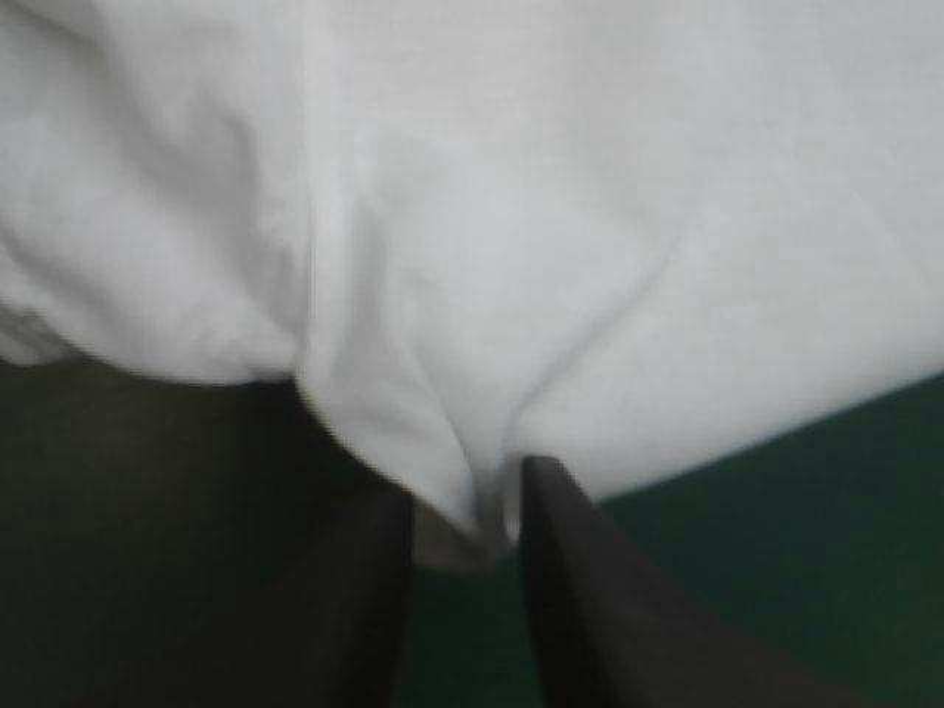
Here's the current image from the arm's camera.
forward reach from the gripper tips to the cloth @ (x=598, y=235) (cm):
3.6
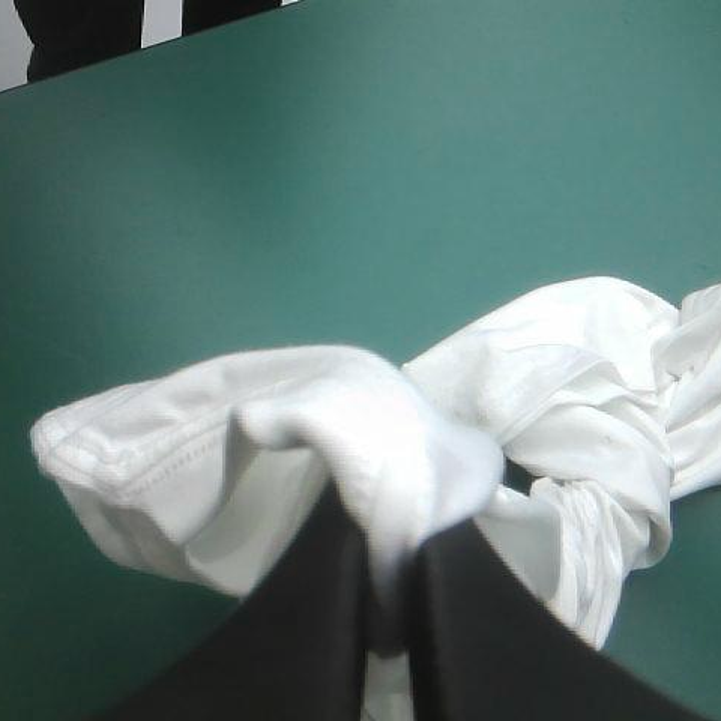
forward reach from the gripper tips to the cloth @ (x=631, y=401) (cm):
27.3
